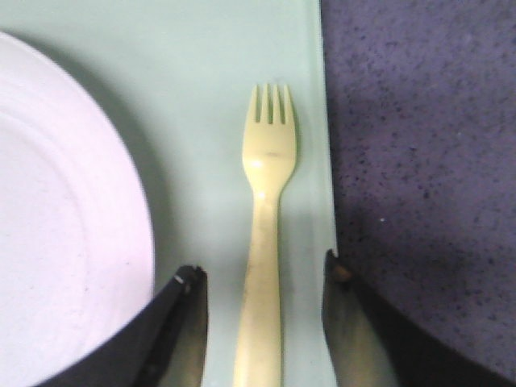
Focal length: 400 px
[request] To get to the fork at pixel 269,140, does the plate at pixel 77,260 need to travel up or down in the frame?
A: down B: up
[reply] B
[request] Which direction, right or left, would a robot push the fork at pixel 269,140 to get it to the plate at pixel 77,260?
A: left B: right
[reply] A
